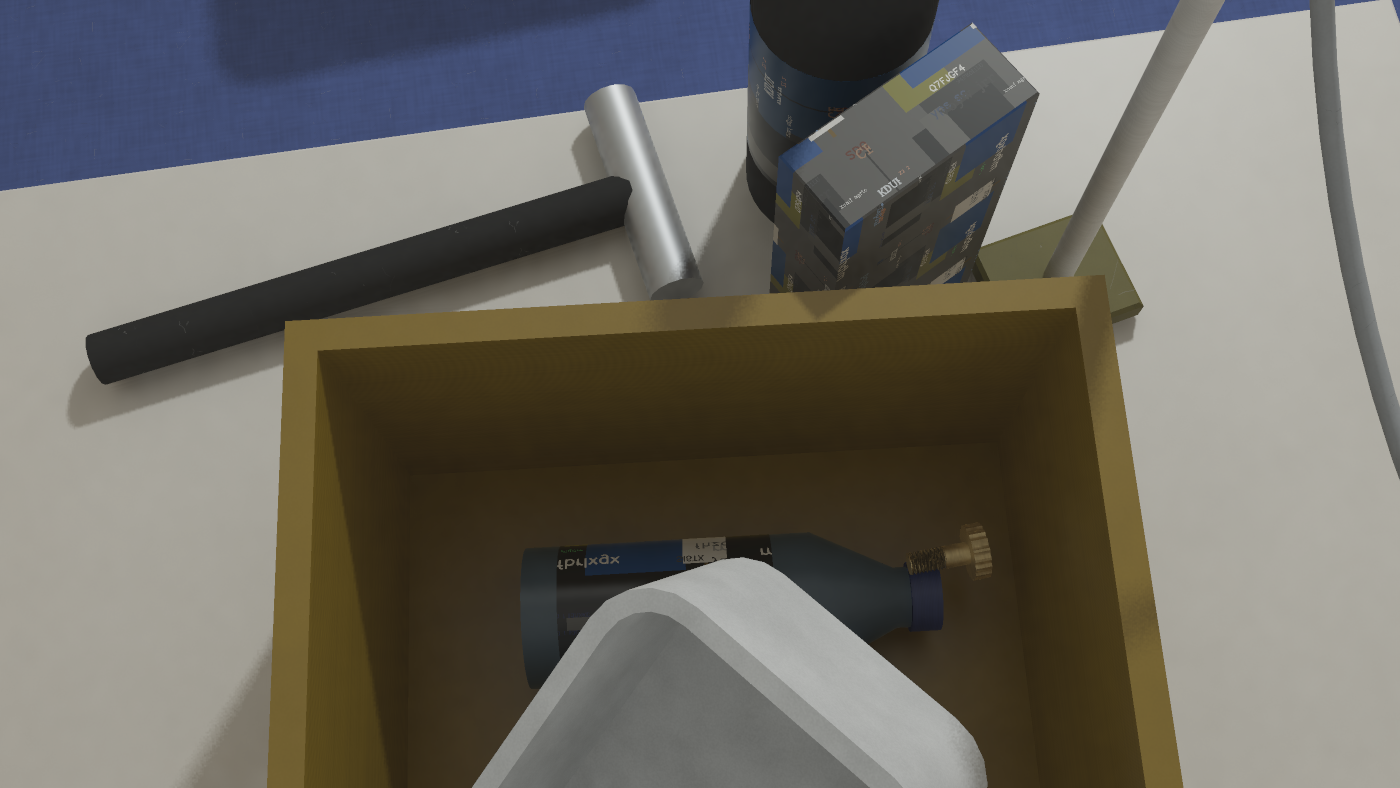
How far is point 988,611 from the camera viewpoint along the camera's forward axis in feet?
2.210

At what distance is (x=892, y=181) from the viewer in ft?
1.751

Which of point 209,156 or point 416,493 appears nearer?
point 416,493

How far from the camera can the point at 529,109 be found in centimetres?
177.0

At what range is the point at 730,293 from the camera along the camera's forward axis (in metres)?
0.729

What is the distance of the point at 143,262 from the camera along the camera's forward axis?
74.0 centimetres

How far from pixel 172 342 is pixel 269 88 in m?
1.167

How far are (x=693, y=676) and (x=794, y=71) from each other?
243 millimetres

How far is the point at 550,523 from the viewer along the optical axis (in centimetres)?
69.1

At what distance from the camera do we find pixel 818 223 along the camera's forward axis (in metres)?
0.546

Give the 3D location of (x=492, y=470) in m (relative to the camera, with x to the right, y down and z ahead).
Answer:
(-0.097, 0.036, 0.699)

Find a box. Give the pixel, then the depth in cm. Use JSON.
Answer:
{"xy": [903, 175], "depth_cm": 53.4}

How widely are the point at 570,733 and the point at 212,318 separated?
30.2 centimetres

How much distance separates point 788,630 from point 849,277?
154mm

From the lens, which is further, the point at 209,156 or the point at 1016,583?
the point at 209,156

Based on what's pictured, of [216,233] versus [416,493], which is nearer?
[416,493]

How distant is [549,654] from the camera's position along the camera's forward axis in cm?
61.8

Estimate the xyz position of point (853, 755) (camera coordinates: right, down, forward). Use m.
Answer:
(0.045, 0.107, 0.441)
